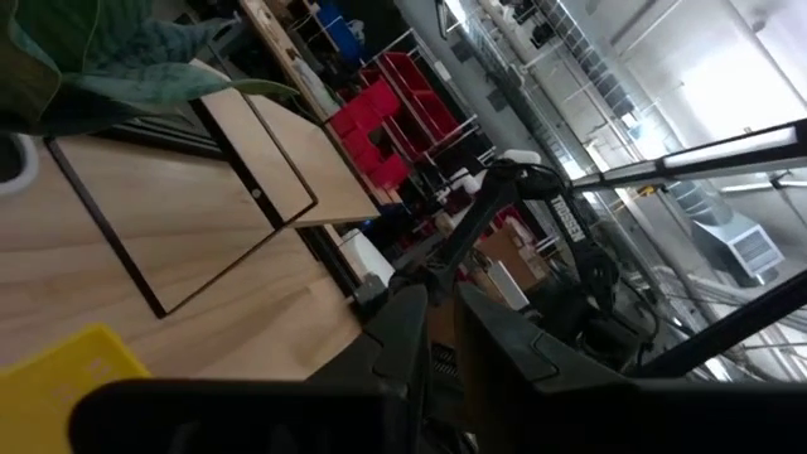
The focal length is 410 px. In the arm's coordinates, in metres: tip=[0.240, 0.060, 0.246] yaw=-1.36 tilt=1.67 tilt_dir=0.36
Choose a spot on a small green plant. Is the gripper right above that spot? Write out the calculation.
Small green plant: pixel (114, 83)
Where the gripper would land: below the image
Gap right in the image ≈ -0.159 m
Gap up in the image ≈ 0.117 m
Image right, in the arm's axes = (cos(yaw), sin(yaw)) = (cos(-1.36), sin(-1.36)) = (0.209, -0.978)
Image up, in the arm's axes = (-sin(yaw), cos(yaw)) = (0.978, 0.209)
Move = gap right × image right + gap up × image up = -0.159 × (0.209, -0.978) + 0.117 × (0.978, 0.209) = (0.081, 0.180) m
Goal = tip + move = (0.240, 0.060) + (0.081, 0.180) = (0.321, 0.240) m
Length of the move = √(0.081² + 0.180²) = 0.197 m
Lined up (within 0.02 m)? 0.197 ≥ 0.02, so no
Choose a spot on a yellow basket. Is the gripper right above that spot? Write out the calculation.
Yellow basket: pixel (46, 384)
Where the gripper would land: below the image
Gap right in the image ≈ -0.054 m
Gap up in the image ≈ 0.113 m
Image right, in the arm's axes = (cos(yaw), sin(yaw)) = (cos(-1.36), sin(-1.36)) = (0.209, -0.978)
Image up, in the arm's axes = (-sin(yaw), cos(yaw)) = (0.978, 0.209)
Move = gap right × image right + gap up × image up = -0.054 × (0.209, -0.978) + 0.113 × (0.978, 0.209) = (0.099, 0.076) m
Goal = tip + move = (0.240, 0.060) + (0.099, 0.076) = (0.339, 0.136) m
Length of the move = √(0.099² + 0.076²) = 0.125 m
Lined up (within 0.02 m)? 0.125 ≥ 0.02, so no
